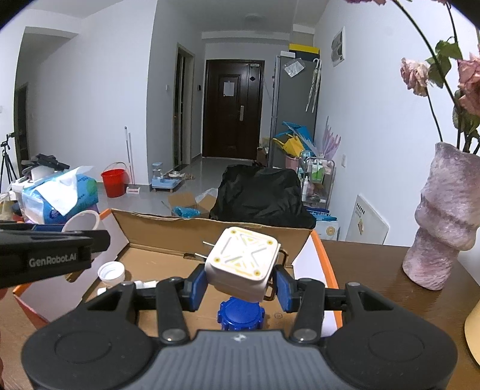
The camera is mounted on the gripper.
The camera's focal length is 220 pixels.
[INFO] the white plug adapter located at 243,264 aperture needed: 3.8 cm
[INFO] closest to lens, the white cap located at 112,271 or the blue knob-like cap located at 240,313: The blue knob-like cap
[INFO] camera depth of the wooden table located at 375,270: 33.1 cm
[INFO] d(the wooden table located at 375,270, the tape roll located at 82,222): 42.6 cm
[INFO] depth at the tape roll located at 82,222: 17.7 cm
